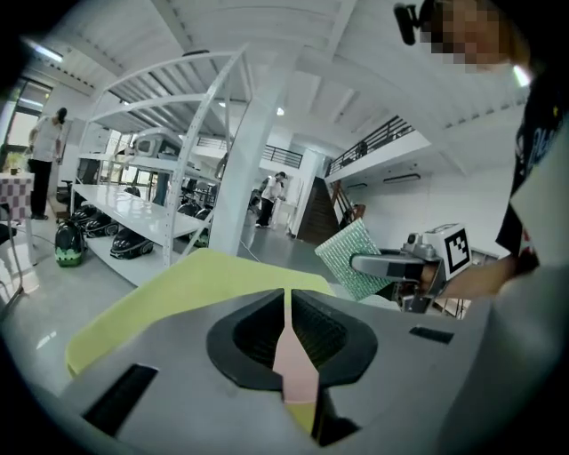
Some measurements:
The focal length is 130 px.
How far back from the lens is the spot at pixel column 327, row 135 in m? Digits only. 5.35
Is the spot at pixel column 356, row 124 nearer to the point the photo was taken from than the spot at pixel column 252, row 107? (Y/N) N
What depth would a depth sensor at the camera report for the spot at pixel column 340, row 107 in m? Digits only. 3.81
Estimate depth: the spot at pixel column 308, row 109. In m, please. Digits only. 4.65
Say whether the spot at pixel column 384, row 126 is located less than 1 m from the camera that shot this. (Y/N) N
Measure how far the spot at pixel column 327, row 135 and the spot at pixel column 384, row 126 are from each other. In m, please. Digits only. 3.07
Estimate depth: the spot at pixel column 307, row 126. In m, please. Digits only. 5.40
